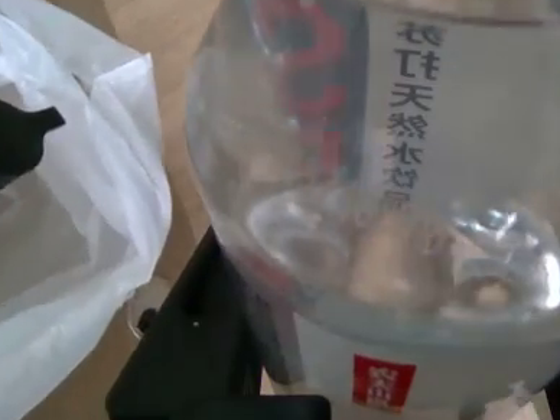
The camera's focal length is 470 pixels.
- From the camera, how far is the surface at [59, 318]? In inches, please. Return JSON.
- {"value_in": 10.0}
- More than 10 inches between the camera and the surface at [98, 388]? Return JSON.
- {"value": true}
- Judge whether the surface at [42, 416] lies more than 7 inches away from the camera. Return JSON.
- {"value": true}
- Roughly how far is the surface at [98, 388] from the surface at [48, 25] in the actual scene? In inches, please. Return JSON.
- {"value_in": 8.9}
